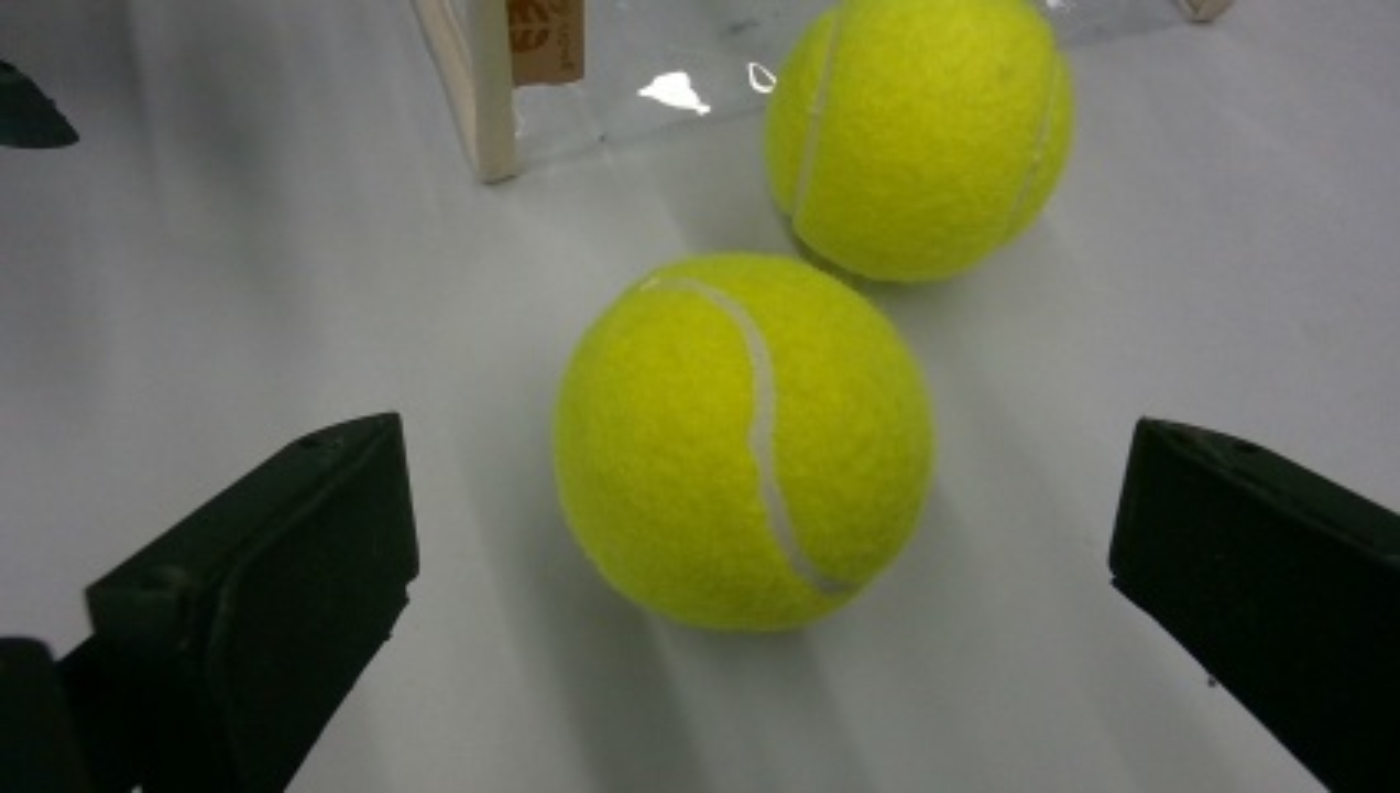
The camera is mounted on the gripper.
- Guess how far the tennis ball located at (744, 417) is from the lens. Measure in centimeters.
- It's about 10cm away.
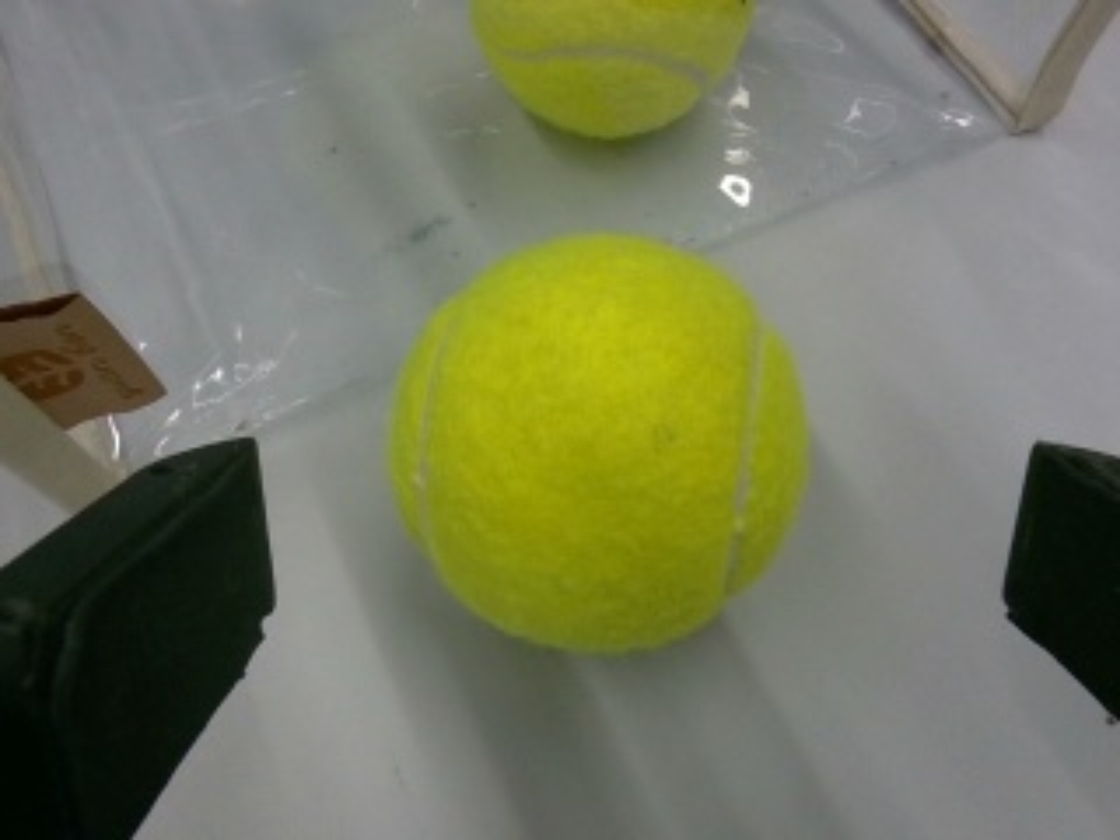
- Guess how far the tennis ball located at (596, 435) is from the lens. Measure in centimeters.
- It's about 9cm away.
